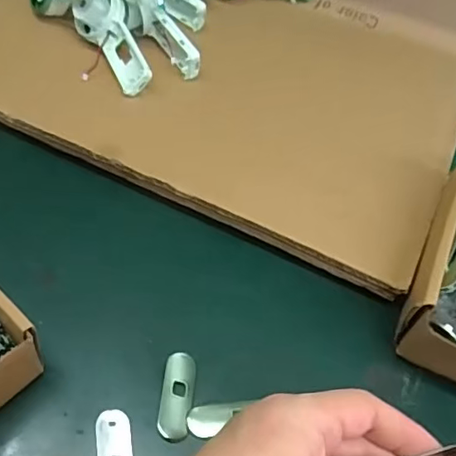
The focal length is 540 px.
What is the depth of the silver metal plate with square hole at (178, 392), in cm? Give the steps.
Endpoints: (183, 352), (170, 442)
Actual span ≈ 5.1 cm
Span in the image = √((183 - 170)² + (442 - 352)²) = 91 px
Depth = focal length × actual span / span in the image = 540 × 5.1 / 91 = 30.3 cm
